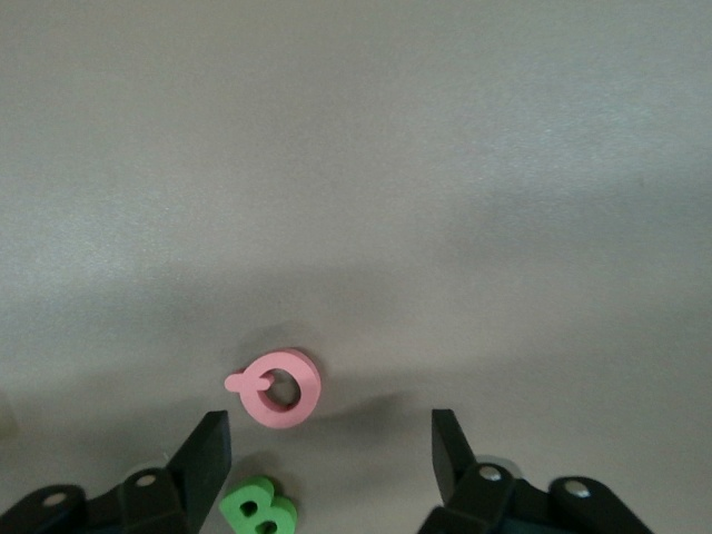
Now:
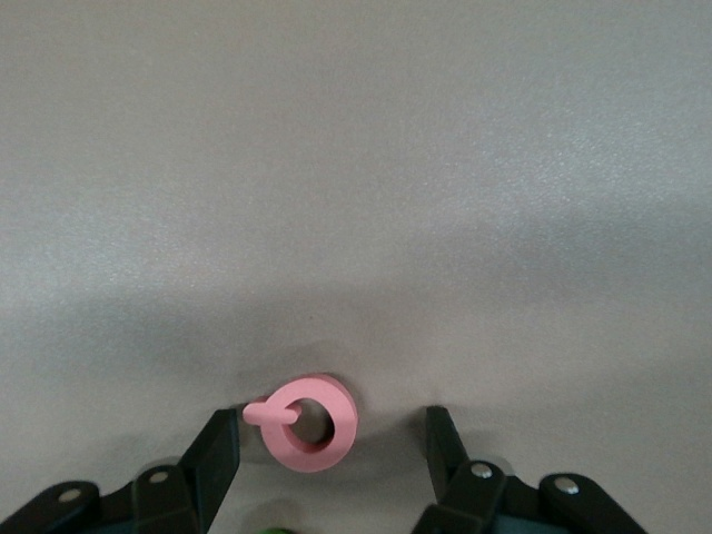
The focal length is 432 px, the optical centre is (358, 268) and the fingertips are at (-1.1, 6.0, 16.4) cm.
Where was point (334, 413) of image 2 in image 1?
[300, 380]
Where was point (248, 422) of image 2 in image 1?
[230, 390]
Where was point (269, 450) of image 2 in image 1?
[248, 411]
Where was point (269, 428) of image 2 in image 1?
[247, 394]
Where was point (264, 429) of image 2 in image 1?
[242, 395]
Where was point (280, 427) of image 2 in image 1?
[256, 393]
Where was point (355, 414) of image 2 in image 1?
[318, 381]
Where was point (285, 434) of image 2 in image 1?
[260, 398]
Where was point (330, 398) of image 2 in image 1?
[297, 369]
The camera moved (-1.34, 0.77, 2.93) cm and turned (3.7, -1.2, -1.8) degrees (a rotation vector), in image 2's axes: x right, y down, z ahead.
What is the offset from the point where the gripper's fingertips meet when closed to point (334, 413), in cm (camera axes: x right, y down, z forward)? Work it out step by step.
In image 1: (300, 380)
Lens distortion: small
Corrected for the turn = (300, 380) rotated by (-3.7, 1.2, 1.8) degrees = (304, 408)
Shift in x = 304 − 334 = -30 px
Pixels from centre = 304 − 358 = -54 px
Depth = (focal length × move right − pixels from centre × move ahead) ÷ shift = (432 × (-1.34) − (-54) × 2.93) ÷ (-30) = (-578.88 − (-158.22)) ÷ (-30) = -420.66 ÷ (-30) = 14.0 cm
Right of the camera = (x − centre x) × depth ÷ focal length = (334 − 358) × 14.0 ÷ 432 = -0.8 cm
Down from the camera = (y − centre y) × depth ÷ focal length = (413 − 268) × 14.0 ÷ 432 = 4.7 cm
Offset = (right, down, depth) − fingertips = (-0.8, 4.7, 14.0) − (-1.1, 6.0, 16.4) = (0.3, -1.3, -2.4) cm
Between the fingers? maybe
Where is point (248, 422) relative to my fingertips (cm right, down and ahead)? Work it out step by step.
In image 1: (230, 390)
Lens distortion: small
Corrected for the turn = (230, 390) rotated by (-3.7, 1.2, 1.8) degrees = (233, 416)
Shift in x = 233 − 248 = -15 px
Pixels from centre = 233 − 358 = -125 px
Depth = (focal length × move right − pixels from centre × move ahead) ÷ shift = (432 × (-1.34) − (-125) × 2.93) ÷ (-15) = (-578.88 − (-366.25)) ÷ (-15) = -212.63 ÷ (-15) = 14.2 cm
Right of the camera = (x − centre x) × depth ÷ focal length = (248 − 358) × 14.2 ÷ 432 = -3.6 cm
Down from the camera = (y − centre y) × depth ÷ focal length = (422 − 268) × 14.2 ÷ 432 = 5.1 cm
Offset = (right, down, depth) − fingertips = (-3.6, 5.1, 14.2) − (-1.1, 6.0, 16.4) = (-2.5, -0.9, -2.2) cm
Between the fingers? maybe
